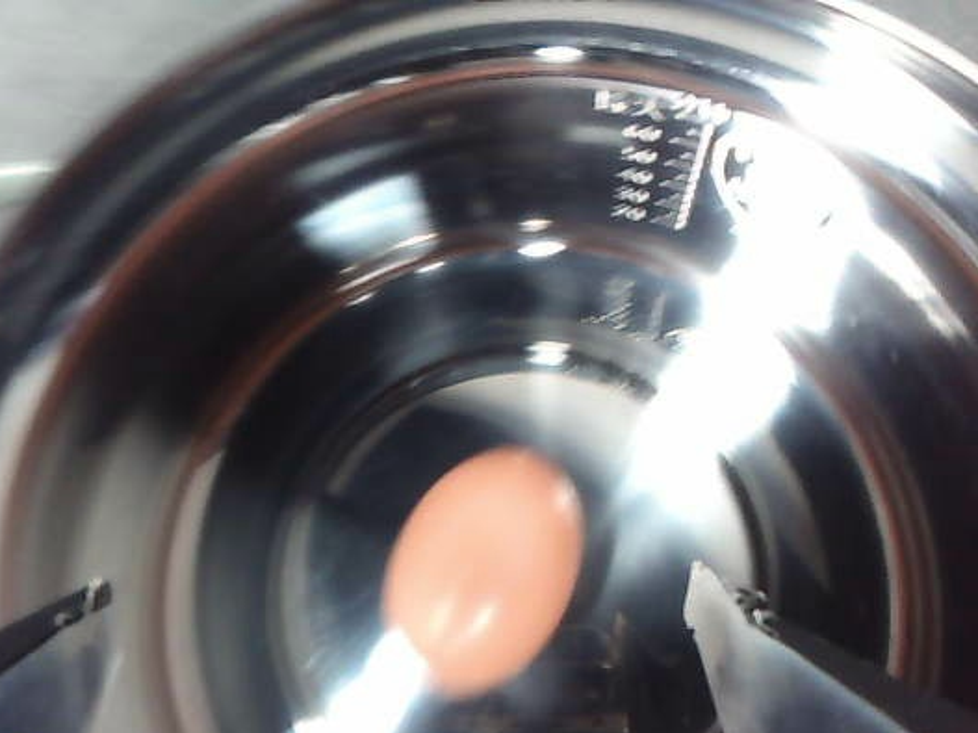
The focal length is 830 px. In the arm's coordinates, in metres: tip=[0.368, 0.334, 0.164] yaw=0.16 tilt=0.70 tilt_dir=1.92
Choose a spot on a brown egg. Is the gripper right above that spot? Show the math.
Brown egg: pixel (483, 566)
Going straight down, the gripper lands at: (451, 636)
Error right in the picture ~ 0.007 m
Error up in the picture ~ 0.015 m
Picture right, in the arm's axes = (cos(yaw), sin(yaw)) = (cos(0.16), sin(0.16)) = (0.987, 0.159)
Picture up, in the arm's axes = (-sin(yaw), cos(yaw)) = (-0.159, 0.987)
Move = error right * picture right + error up * picture up = 0.007 * (0.987, 0.159) + 0.015 * (-0.159, 0.987) = (0.005, 0.016) m
New position = tip + move = (0.368, 0.334) + (0.005, 0.016) = (0.373, 0.350) m
Length of the move = sqrt(0.005**2 + 0.016**2) = 0.017 m
Lined up (within 0.02 m)? 0.017 < 0.02, so yes
